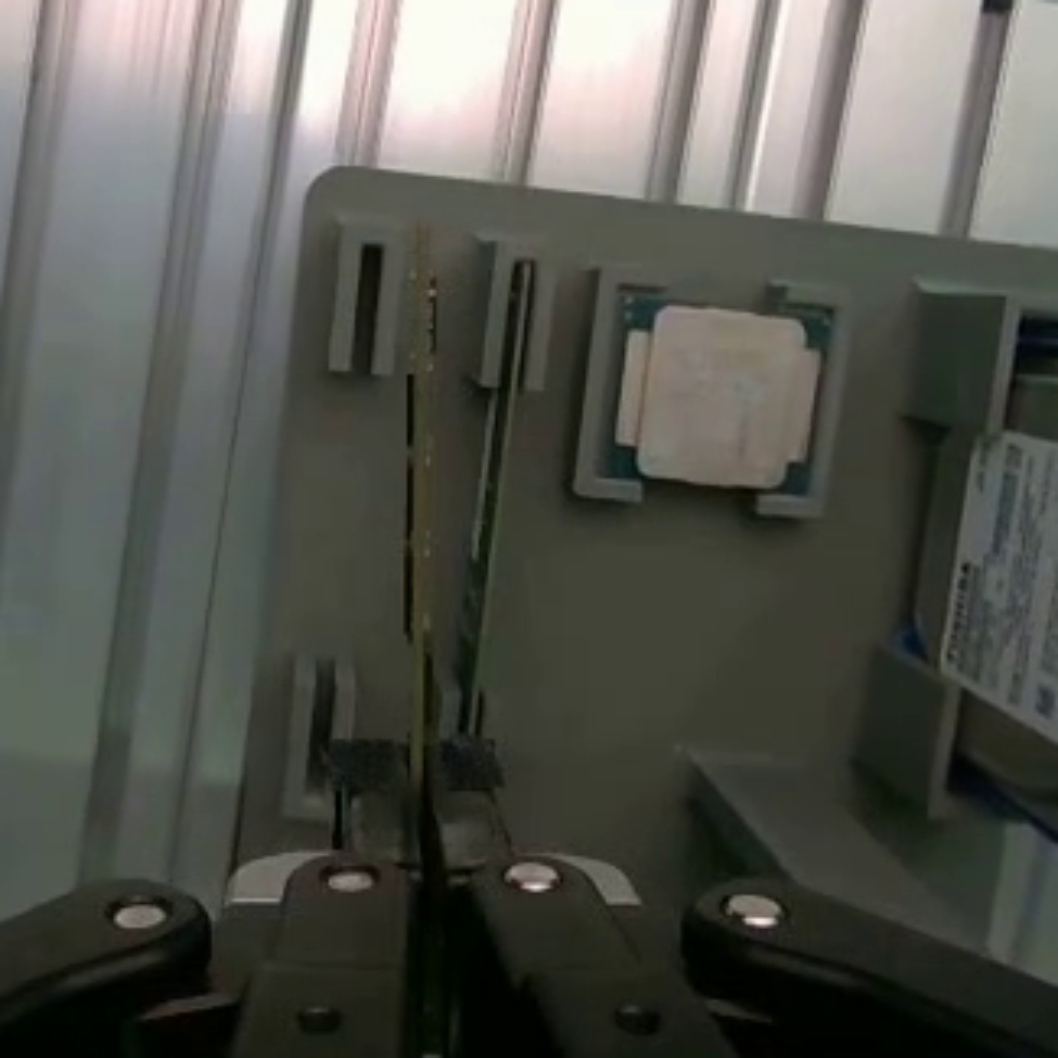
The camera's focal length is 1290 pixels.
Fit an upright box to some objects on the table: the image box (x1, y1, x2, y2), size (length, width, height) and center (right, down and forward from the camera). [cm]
- gray plastic holder: [853, 648, 964, 820], [3.5, 0.9, 4.3], [9.2, 4.8, 34.6] cm
- gray plastic holder: [280, 654, 358, 824], [3.7, 1.5, 2.7], [-5.4, 5.0, 32.7] cm

